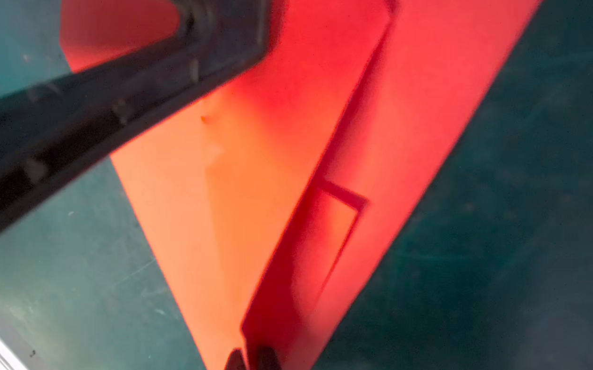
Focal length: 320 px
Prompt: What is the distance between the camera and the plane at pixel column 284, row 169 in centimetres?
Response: As far as I can tell, the plane at pixel column 284, row 169 is 7.3 cm from the camera.

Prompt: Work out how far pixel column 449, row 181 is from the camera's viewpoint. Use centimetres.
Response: The range from the camera to pixel column 449, row 181 is 6.7 cm.

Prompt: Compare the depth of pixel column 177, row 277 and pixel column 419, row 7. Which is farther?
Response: Of pixel column 177, row 277 and pixel column 419, row 7, the more distant from the viewpoint is pixel column 177, row 277.

